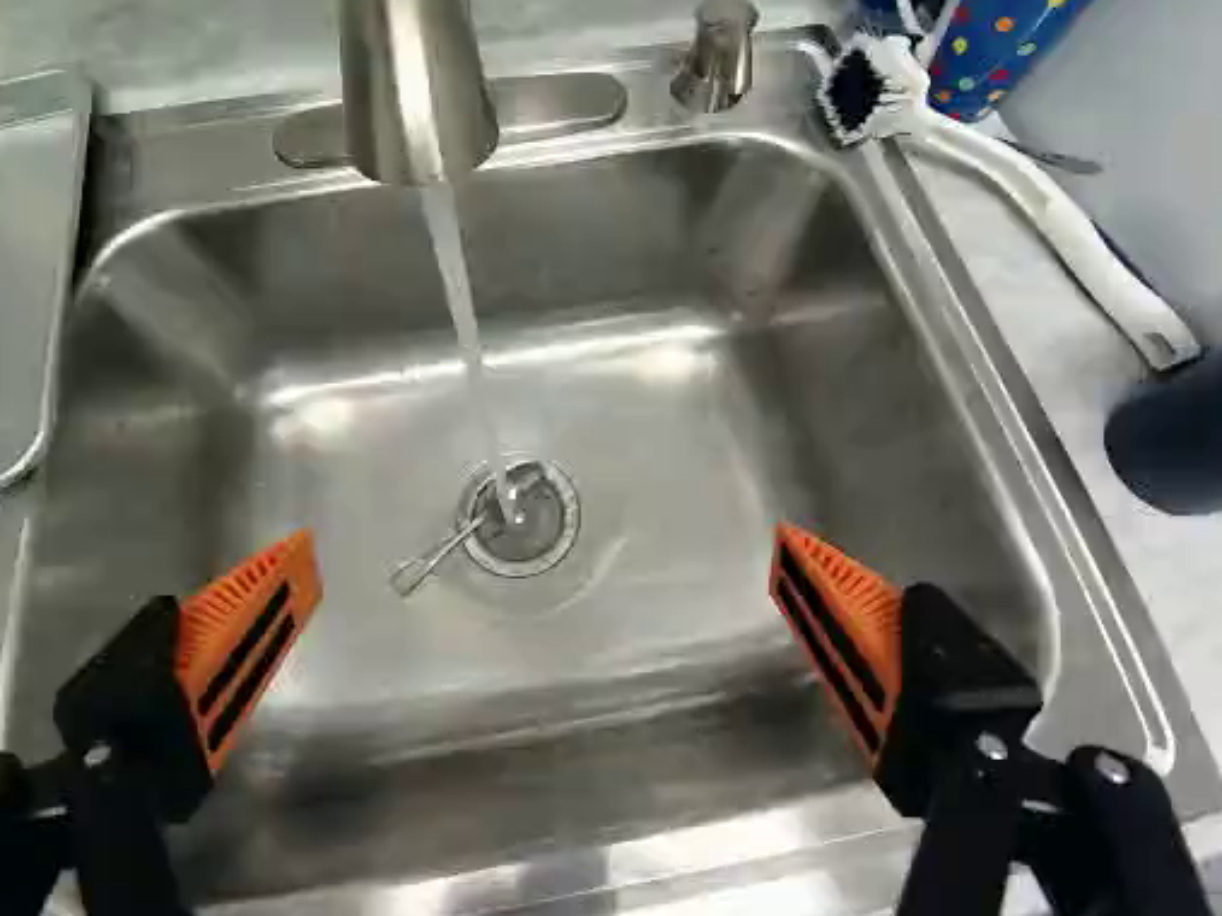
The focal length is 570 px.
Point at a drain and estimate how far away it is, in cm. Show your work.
Pixel: (524, 550)
Endpoints: (473, 533), (577, 505)
Size in pixels = √((577 - 473)² + (533 - 505)²) = 108 px
True size ≈ 10.0 cm
Depth = focal length · true size / size in pixels = 570 · 10.0 / 108 = 52.8 cm
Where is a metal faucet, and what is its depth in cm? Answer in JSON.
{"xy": [423, 124], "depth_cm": 18.1}
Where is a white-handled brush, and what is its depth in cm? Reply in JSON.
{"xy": [871, 95], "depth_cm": 37.9}
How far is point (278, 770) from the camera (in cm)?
42.7
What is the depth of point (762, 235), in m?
0.48
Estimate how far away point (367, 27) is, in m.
0.18
